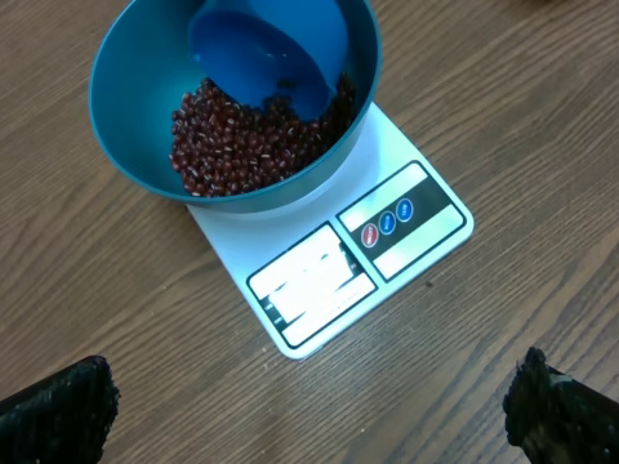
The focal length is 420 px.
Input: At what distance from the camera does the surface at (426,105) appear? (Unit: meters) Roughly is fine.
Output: Roughly 0.32 m
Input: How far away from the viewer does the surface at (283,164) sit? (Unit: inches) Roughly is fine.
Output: Roughly 10 in
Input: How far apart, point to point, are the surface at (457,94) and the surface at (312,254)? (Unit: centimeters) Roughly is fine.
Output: Roughly 17 cm
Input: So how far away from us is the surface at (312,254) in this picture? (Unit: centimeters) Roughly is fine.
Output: Roughly 28 cm
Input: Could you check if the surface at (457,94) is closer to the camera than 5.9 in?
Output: No
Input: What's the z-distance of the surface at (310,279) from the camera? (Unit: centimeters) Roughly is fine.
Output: Roughly 27 cm
